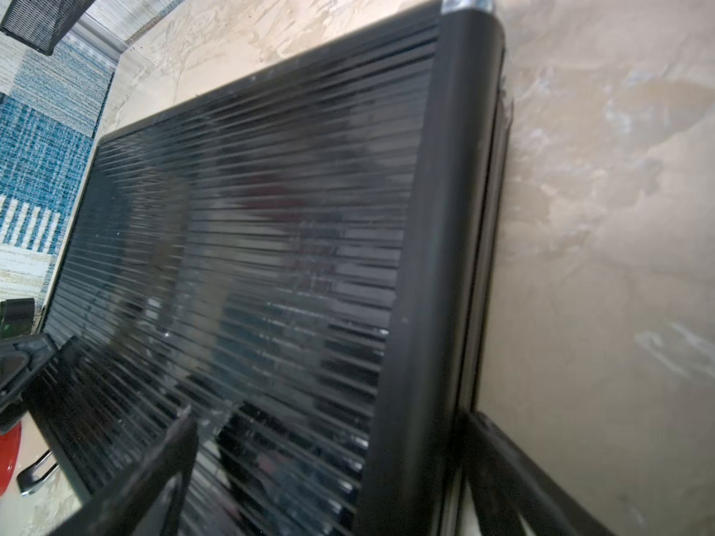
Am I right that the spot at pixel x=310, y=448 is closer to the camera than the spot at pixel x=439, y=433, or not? no
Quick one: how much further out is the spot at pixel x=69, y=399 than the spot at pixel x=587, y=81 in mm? 72
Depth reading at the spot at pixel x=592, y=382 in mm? 111
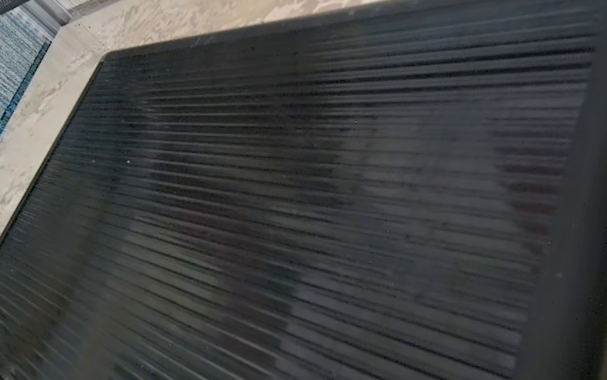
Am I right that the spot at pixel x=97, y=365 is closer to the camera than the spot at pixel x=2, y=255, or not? yes
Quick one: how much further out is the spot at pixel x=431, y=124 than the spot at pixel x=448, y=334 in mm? 34
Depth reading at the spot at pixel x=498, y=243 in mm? 129
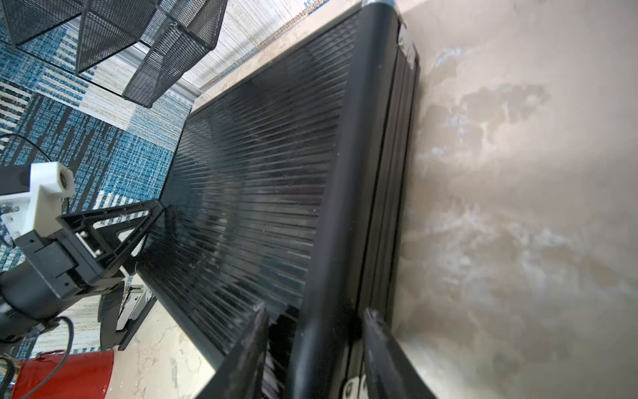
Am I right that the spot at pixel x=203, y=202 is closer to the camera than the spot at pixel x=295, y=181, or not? no
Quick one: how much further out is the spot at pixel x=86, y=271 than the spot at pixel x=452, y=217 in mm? 84
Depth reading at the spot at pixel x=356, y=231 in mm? 97
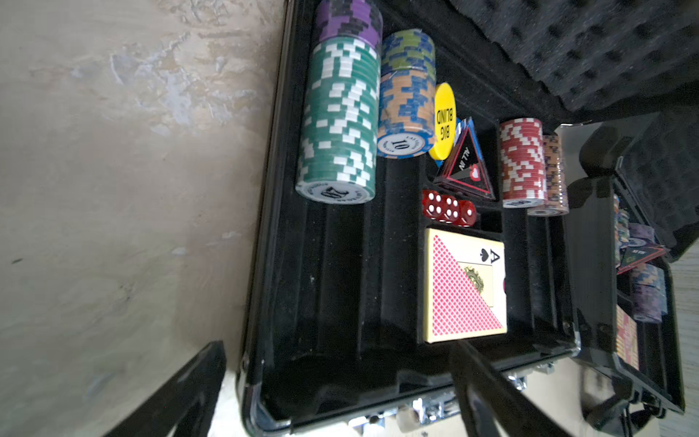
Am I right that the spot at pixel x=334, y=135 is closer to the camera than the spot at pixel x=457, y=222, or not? yes
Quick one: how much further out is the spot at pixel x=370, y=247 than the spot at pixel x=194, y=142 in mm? 33
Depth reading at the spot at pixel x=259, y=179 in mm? 131
